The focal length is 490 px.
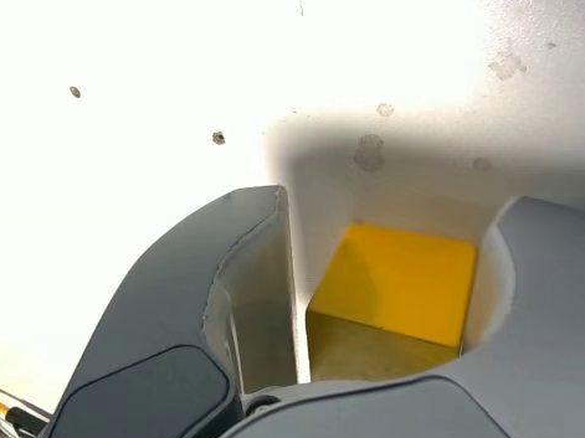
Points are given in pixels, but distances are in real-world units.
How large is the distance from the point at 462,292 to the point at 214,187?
91 millimetres

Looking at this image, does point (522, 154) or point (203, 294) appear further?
point (522, 154)

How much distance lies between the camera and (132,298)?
0.279ft

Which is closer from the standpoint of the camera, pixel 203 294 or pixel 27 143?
pixel 203 294

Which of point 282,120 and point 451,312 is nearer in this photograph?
point 451,312

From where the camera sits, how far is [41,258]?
0.255 m

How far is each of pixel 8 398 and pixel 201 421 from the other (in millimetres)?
475

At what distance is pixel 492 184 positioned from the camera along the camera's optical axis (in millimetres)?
131

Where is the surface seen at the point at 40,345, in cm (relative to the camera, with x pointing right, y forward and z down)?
(-17.5, 32.9, 8.8)

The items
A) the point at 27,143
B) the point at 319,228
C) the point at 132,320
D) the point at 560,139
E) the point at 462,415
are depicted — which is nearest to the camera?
the point at 462,415

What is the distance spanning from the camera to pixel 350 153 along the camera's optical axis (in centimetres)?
14.3

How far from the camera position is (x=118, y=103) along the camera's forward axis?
6.61 inches

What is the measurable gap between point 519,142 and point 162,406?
10.4 cm

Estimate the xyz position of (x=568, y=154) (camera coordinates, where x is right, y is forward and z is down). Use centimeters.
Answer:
(6.7, 11.9, -1.6)

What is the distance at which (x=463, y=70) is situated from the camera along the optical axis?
0.385 feet

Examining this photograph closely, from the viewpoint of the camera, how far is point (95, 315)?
26.8 centimetres

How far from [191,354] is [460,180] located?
9.2 centimetres

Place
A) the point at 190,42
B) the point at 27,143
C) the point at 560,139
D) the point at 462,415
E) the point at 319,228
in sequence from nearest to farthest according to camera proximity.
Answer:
the point at 462,415, the point at 560,139, the point at 190,42, the point at 319,228, the point at 27,143

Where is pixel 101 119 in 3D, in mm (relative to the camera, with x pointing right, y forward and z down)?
(-70, 176, -36)

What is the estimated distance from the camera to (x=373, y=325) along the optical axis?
117mm

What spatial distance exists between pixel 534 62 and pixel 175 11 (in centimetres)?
9.5

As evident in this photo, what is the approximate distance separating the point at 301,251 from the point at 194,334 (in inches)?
3.95

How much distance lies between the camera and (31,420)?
1.333 feet
